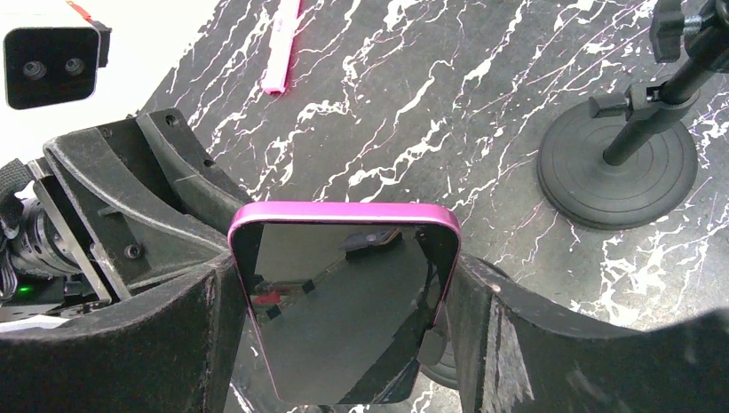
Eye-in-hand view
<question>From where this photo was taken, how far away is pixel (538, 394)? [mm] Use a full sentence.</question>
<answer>The estimated depth of pixel (538, 394) from the camera is 68 mm.</answer>
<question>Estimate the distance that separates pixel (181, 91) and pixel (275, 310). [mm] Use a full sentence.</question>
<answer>The 3D distance between pixel (181, 91) and pixel (275, 310) comes to 507 mm.</answer>
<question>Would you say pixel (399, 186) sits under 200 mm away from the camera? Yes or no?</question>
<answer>no</answer>
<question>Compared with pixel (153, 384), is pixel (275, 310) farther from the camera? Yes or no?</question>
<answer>yes</answer>
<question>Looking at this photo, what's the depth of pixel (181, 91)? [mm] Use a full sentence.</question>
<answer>From the viewpoint of this photo, pixel (181, 91) is 541 mm away.</answer>
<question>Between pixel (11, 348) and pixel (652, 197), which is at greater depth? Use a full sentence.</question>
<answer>When pixel (11, 348) and pixel (652, 197) are compared by camera distance, the farther is pixel (652, 197).</answer>
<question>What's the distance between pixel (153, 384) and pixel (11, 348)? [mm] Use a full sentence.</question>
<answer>A string stretched from pixel (153, 384) to pixel (11, 348) would measure 36 mm.</answer>
